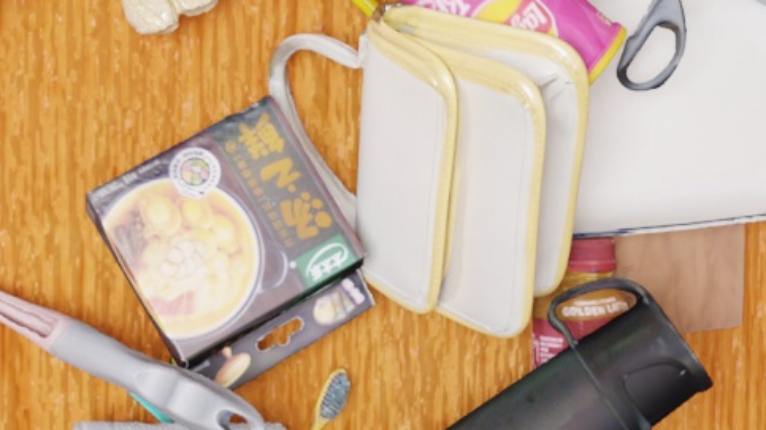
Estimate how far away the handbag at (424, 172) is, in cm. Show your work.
Opposite edges: (426, 7), (426, 314)
Actual size ≈ 16.4 cm
Apparent size = 314 - 7 = 307 px
Focal length ≈ 1460 px
Depth = focal length × actual size / apparent size = 1460 × 16.4 / 307 = 78.0 cm
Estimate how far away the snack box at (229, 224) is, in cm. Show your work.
Opposite edges: (174, 145), (296, 352)
Actual size ≈ 12.8 cm
Apparent size = √((296 - 174)² + (352 - 145)²) = 240 px
Depth = focal length × actual size / apparent size = 1460 × 12.8 / 240 = 77.9 cm
